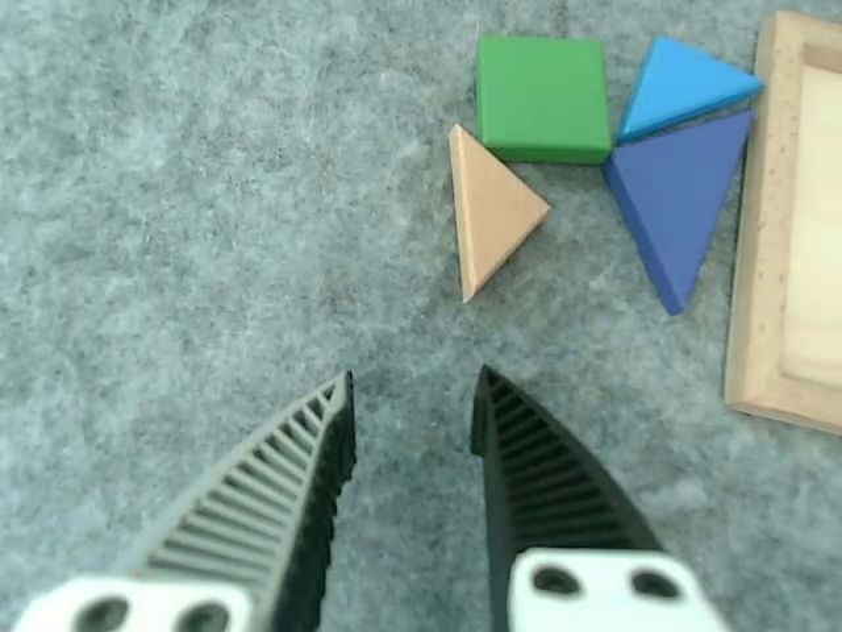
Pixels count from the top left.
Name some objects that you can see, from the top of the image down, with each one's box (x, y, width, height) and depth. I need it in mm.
- wooden tray: [725, 12, 117, 421]; 160 mm
- green square block: [476, 36, 136, 127]; 161 mm
- dark blue triangle block: [617, 37, 146, 105]; 168 mm
- dark blue triangle block: [603, 111, 150, 204]; 161 mm
- orange triangle block: [450, 125, 99, 177]; 153 mm

